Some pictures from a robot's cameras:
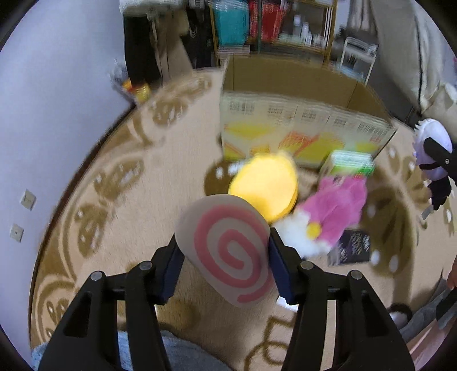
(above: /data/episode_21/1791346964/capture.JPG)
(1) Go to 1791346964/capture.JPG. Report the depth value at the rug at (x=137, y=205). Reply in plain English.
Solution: The photo places the rug at (x=137, y=205) at a depth of 23.3 cm.
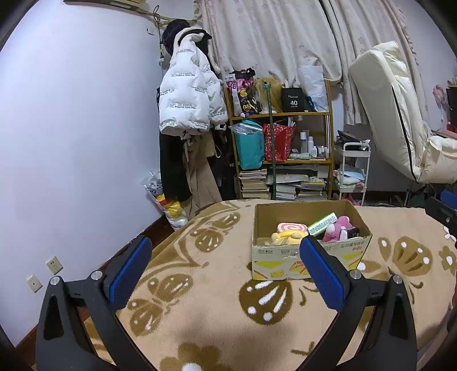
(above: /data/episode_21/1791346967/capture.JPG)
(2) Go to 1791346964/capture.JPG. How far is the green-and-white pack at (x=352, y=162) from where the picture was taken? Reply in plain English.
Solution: The green-and-white pack at (x=352, y=162) lies at roughly 19.1 cm from the camera.
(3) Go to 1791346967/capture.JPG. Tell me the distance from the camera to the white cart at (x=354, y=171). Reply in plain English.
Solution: From where the picture was taken, the white cart at (x=354, y=171) is about 94.6 cm away.
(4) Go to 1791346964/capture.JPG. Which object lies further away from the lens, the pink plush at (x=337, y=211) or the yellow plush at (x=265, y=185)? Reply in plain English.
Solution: Of the pair the pink plush at (x=337, y=211) and the yellow plush at (x=265, y=185), the one farther out is the yellow plush.
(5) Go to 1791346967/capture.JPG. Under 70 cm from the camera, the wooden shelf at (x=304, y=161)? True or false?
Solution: False.
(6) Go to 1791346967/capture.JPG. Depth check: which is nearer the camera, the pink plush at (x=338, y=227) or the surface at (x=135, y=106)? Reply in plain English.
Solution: From the camera's viewpoint, the closer of the pink plush at (x=338, y=227) and the surface at (x=135, y=106) is the pink plush at (x=338, y=227).
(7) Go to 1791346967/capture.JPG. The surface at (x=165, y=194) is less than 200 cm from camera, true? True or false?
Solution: True.
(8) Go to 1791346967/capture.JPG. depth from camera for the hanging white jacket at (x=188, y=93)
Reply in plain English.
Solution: The camera is separated from the hanging white jacket at (x=188, y=93) by 83.1 cm.
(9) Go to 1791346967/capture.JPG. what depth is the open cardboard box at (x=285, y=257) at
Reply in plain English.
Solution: The open cardboard box at (x=285, y=257) has a depth from the camera of 28.6 cm.
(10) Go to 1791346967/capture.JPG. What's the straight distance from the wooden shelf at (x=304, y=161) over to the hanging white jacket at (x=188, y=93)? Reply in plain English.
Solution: The vector from the wooden shelf at (x=304, y=161) to the hanging white jacket at (x=188, y=93) has a length of 83.6 cm.
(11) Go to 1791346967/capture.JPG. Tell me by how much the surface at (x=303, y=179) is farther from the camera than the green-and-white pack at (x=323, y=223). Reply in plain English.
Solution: Taking the green-and-white pack at (x=323, y=223) as the reference, the surface at (x=303, y=179) is farther away by 81.8 cm.
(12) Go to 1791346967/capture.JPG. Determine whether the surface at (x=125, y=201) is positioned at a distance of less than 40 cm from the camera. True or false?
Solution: False.
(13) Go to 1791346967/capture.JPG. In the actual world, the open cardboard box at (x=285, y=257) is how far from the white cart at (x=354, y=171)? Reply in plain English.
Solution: The segment joining the open cardboard box at (x=285, y=257) and the white cart at (x=354, y=171) has a length of 102.3 cm.
